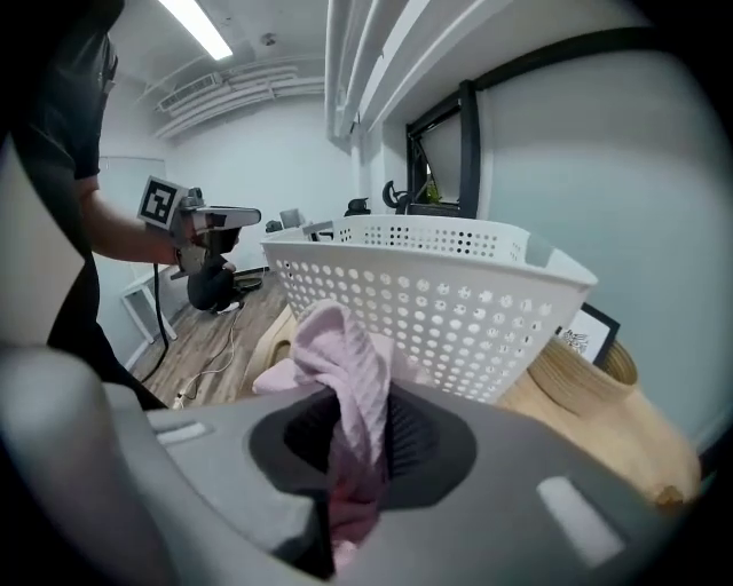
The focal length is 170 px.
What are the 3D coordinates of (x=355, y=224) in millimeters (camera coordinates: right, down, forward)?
(-27, -161, 388)

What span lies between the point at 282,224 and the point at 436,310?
2.763 metres

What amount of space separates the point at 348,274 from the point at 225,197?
341.8cm

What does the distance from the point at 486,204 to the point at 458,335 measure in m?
1.203

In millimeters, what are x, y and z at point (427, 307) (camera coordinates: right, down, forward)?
(48, 11, 134)

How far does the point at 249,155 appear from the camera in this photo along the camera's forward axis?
1.941 metres

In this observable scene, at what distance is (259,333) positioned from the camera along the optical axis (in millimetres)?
1548

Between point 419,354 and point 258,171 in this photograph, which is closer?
point 419,354

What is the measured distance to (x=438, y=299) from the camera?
4.93 inches

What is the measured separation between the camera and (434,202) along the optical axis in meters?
1.804

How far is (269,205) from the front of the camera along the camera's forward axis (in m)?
2.416

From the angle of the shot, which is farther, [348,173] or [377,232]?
[348,173]

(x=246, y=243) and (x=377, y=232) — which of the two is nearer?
(x=377, y=232)

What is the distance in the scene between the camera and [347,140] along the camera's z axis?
218.3 cm

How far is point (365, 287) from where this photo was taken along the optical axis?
0.154m

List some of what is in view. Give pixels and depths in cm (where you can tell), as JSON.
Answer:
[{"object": "pink cloth", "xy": [349, 367]}, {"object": "basket", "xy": [458, 309], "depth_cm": 12.1}]

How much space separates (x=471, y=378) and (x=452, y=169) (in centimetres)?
178.1

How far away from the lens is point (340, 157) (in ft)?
7.557
